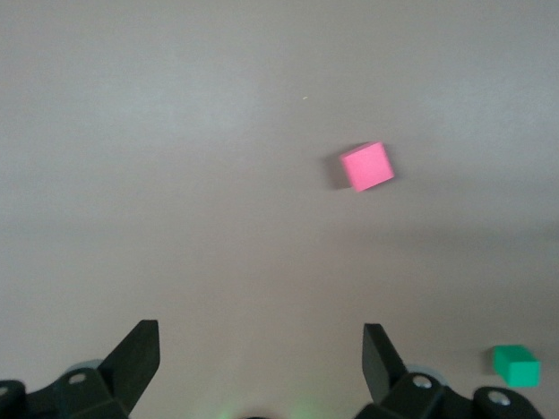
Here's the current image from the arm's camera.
Along the camera's viewing axis, the point at x=297, y=275 is 627 mm out.
The vector from the pink cube near x=365, y=165 to the green cube near x=516, y=366 has a length of 438 mm.
Of the point at x=167, y=284 and the pink cube near x=365, y=165, the one sitting further away is the point at x=167, y=284.
The point at x=110, y=339 appears at a camera distance of 674 mm.
The z-distance from the camera to the point at x=141, y=11 is 558 mm.
From the camera's viewpoint, the closer of the point at x=201, y=343 and the point at x=502, y=9 is the point at x=502, y=9.
